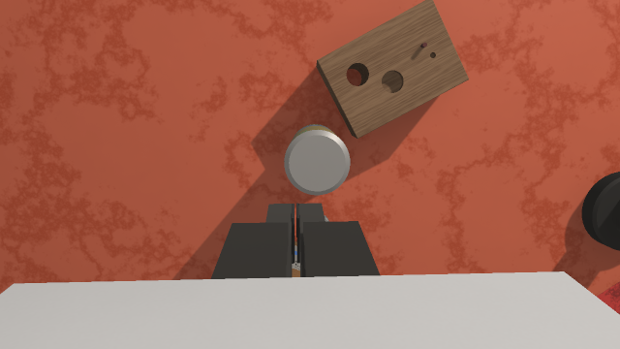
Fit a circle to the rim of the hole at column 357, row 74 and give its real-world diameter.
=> 22 millimeters
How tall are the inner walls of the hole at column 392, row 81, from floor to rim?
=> 8 millimeters
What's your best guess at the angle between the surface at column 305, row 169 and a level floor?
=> 0 deg
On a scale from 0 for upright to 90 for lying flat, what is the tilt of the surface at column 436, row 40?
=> 90 deg
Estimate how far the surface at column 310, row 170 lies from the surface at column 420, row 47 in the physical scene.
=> 169 millimeters
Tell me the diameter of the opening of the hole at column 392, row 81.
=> 21 millimeters
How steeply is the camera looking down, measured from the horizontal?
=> 81 deg
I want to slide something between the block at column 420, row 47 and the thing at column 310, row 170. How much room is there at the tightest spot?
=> 16 millimeters
